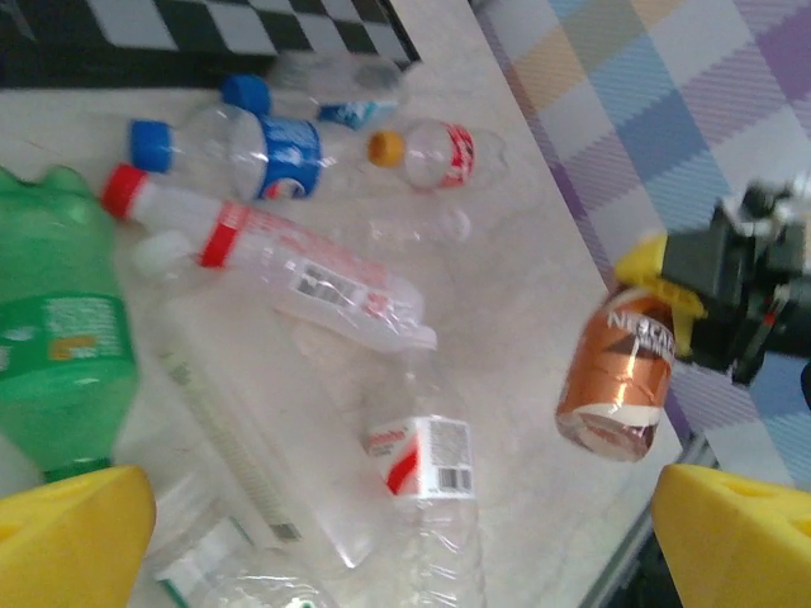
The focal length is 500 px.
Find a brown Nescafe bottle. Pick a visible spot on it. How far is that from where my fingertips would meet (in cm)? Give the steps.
Where the fingertips would meet: at (402, 493), depth ≈ 9.3 cm
Brown Nescafe bottle: at (617, 380), depth ≈ 28.8 cm
Ahead = object depth - fingertip depth = 28.8 - 9.3 = 19.5 cm
Right of the fingertips ≈ 12.7 cm
Down from the fingertips ≈ 0.8 cm
Distance = sqrt(ahead^2 + right^2 + down^2) = sqrt(19.5^2 + 12.7^2 + 0.8^2) = 23.3 cm
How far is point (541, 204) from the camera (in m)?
0.637
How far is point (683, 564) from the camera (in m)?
0.085
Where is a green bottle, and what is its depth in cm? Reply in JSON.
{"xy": [69, 374], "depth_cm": 20.1}
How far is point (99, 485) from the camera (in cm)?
8.0
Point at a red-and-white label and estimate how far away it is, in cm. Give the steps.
Pixel: (463, 155)
Edges: (457, 185), (460, 125)
Apparent span = sqrt((460 - 457)^2 + (185 - 125)^2) = 60 px
Physical span ≈ 5.4 cm
Distance from the camera = focal length * physical span / apparent span = 500 * 5.4 / 60 = 45.0 cm
